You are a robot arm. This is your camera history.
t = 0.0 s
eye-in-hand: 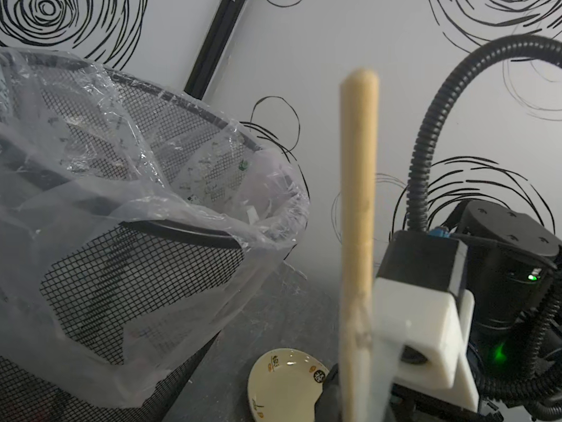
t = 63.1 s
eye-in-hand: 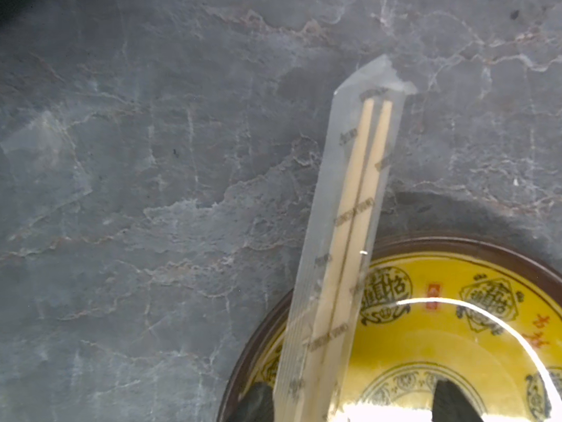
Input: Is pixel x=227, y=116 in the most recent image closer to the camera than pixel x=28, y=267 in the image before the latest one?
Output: yes
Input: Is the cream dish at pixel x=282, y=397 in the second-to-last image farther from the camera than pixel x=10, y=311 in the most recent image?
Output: yes
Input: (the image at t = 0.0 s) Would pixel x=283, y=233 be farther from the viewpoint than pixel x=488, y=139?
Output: no
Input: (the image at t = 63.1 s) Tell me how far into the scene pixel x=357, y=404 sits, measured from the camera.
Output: 0.131 metres
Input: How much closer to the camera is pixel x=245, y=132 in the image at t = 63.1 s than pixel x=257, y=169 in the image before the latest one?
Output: 0.223 metres
